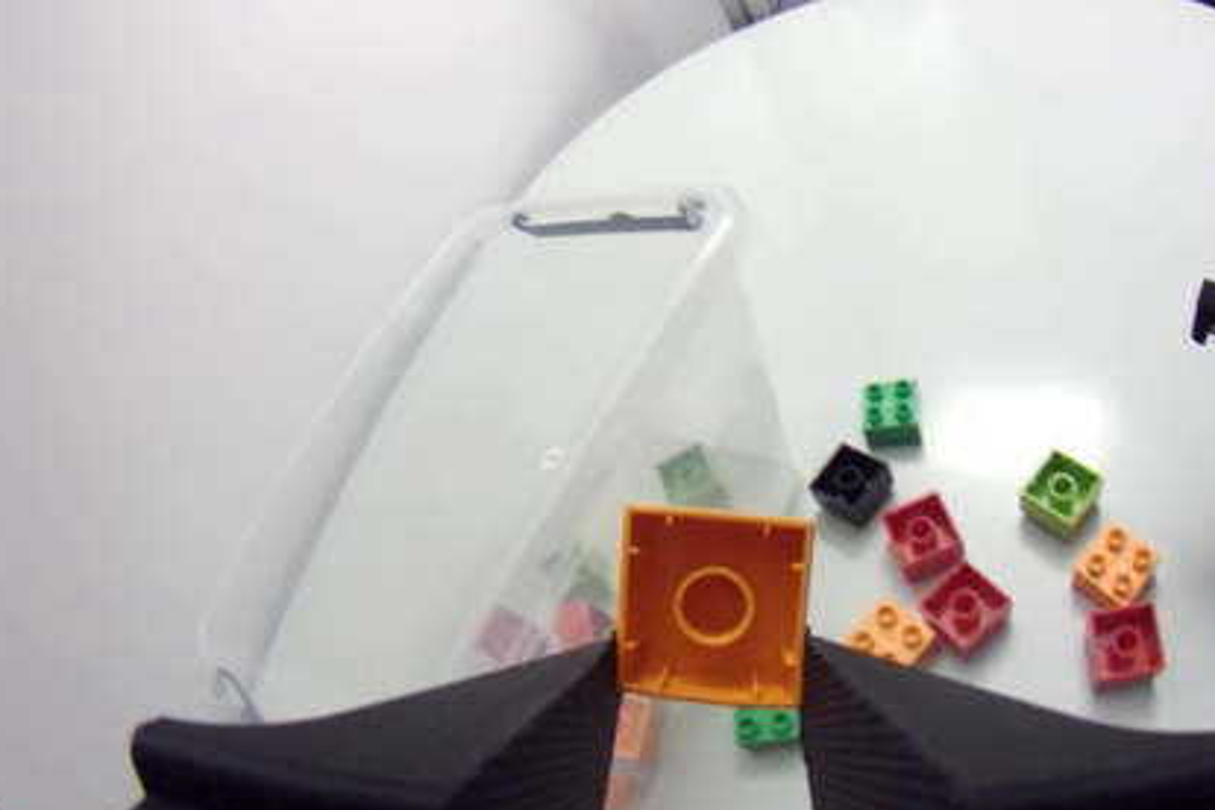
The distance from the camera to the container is 33.2 cm.
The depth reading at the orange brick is 10.7 cm.
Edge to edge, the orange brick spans 3.0 cm.
